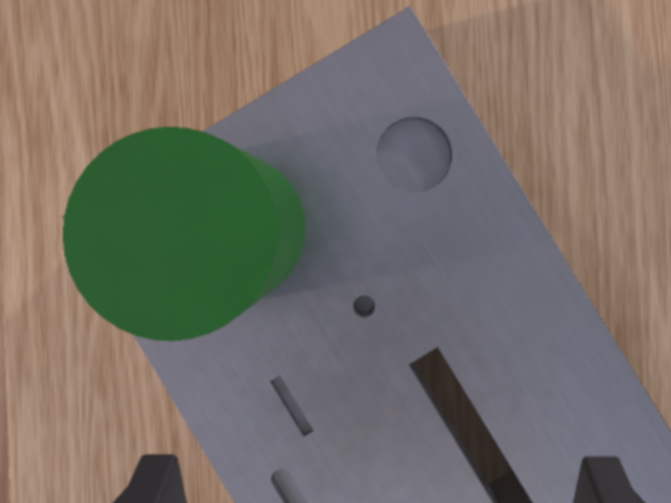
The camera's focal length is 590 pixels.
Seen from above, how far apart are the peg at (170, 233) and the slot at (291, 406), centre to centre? 2.6 inches
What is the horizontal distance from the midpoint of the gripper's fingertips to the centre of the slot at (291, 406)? 1.4 inches
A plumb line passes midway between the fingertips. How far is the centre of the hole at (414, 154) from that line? 2.7 inches
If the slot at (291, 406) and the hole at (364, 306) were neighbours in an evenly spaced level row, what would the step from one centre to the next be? 1.7 inches
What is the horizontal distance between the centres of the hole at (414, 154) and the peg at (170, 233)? 2.7 inches
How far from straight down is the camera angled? 5 deg
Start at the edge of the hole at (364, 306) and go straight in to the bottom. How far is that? 0.6 inches
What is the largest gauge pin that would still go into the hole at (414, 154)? 1.1 inches
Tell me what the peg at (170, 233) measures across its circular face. 2.1 inches
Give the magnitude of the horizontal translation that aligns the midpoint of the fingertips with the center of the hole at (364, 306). 0.6 inches
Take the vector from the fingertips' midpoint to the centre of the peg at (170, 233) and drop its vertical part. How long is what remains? 2.6 inches
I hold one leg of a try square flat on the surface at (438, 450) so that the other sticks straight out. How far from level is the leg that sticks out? 90 deg
